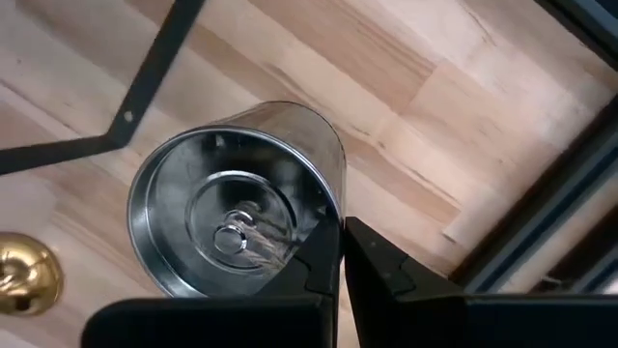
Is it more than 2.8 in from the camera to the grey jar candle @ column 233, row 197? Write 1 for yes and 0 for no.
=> 1
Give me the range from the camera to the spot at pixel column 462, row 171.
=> 8.3 in.
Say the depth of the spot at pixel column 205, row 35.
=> 7.6 in.
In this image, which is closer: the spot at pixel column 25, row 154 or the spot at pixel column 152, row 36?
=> The spot at pixel column 25, row 154.
